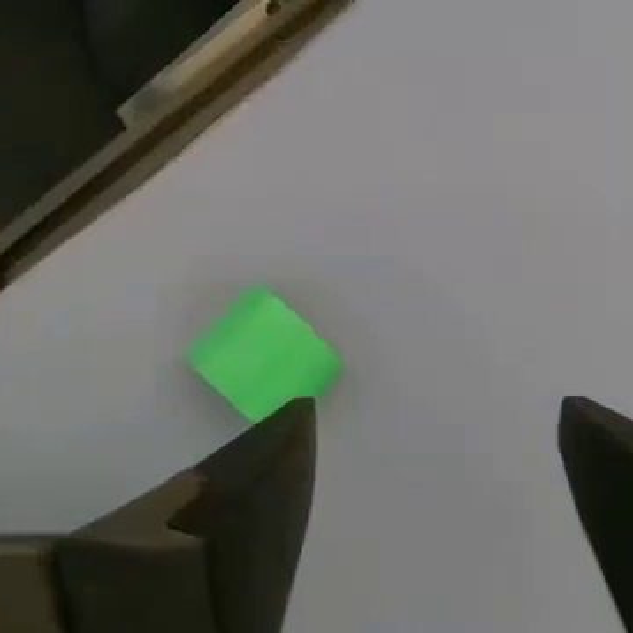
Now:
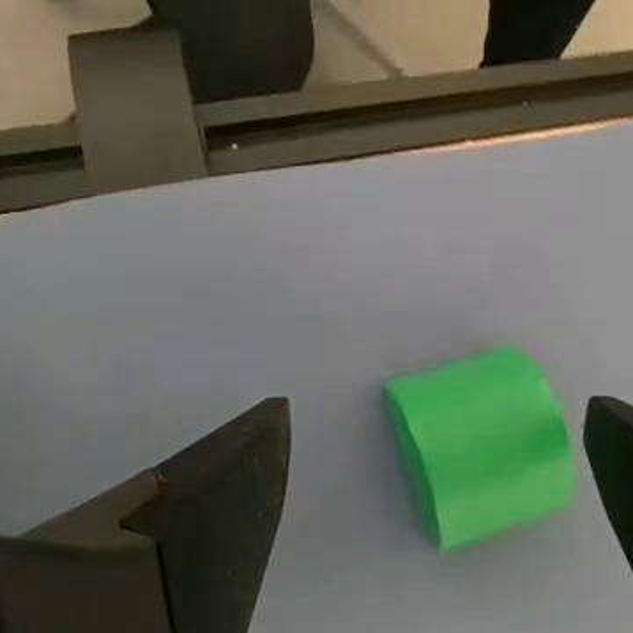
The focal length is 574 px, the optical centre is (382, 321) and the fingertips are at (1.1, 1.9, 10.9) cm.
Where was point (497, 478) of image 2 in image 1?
[275, 376]
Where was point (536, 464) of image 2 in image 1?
[291, 356]
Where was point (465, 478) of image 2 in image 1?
[254, 386]
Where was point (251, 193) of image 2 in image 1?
[32, 288]
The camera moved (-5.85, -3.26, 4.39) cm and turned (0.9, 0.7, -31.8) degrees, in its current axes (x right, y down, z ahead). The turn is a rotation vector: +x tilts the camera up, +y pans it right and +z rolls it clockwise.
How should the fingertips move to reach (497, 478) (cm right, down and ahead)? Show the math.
Same point in image 1: (275, 376)
Lens distortion: small
Corrected for the turn = (275, 376) rotated by (-0.9, -0.7, 31.8) degrees = (253, 318)
Disparity in x = 253 − 497 = -244 px
Pixels from centre = 253 − 382 = -129 px
Depth = (focal length × move right − pixels from centre × move ahead) / disparity = (574 × (-5.85) − (-129) × 4.39) / (-244) = (-3357.9 − (-566.31)) / (-244) = -2791.59 / (-244) = 11.4 cm
Right of the camera = (x − centre x) × depth / focal length = (497 − 382) × 11.4 / 574 = 2.3 cm
Down from the camera = (y − centre y) × depth / focal length = (478 − 321) × 11.4 / 574 = 3.1 cm
From the fingertips = (right, down, depth) − fingertips = (2.3, 3.1, 11.4) − (1.1, 1.9, 10.9) = (1.2, 1.2, 0.5) cm
If I closed now, would that point be between the fingertips? maybe
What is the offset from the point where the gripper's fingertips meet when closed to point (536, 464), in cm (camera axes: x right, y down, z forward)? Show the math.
Same point in image 1: (291, 356)
Lens distortion: small
Corrected for the turn = (291, 356) rotated by (-0.9, -0.7, 31.8) degrees = (277, 309)
Disparity in x = 277 − 536 = -259 px
Pixels from centre = 277 − 382 = -105 px
Depth = (focal length × move right − pixels from centre × move ahead) / disparity = (574 × (-5.85) − (-105) × 4.39) / (-259) = (-3357.9 − (-460.95)) / (-259) = -2896.95 / (-259) = 11.2 cm
Right of the camera = (x − centre x) × depth / focal length = (536 − 382) × 11.2 / 574 = 3.0 cm
Down from the camera = (y − centre y) × depth / focal length = (464 − 321) × 11.2 / 574 = 2.8 cm
From the fingertips = (right, down, depth) − fingertips = (3.0, 2.8, 11.2) − (1.1, 1.9, 10.9) = (1.9, 0.9, 0.3) cm
If I closed now, would that point be between the fingertips? yes
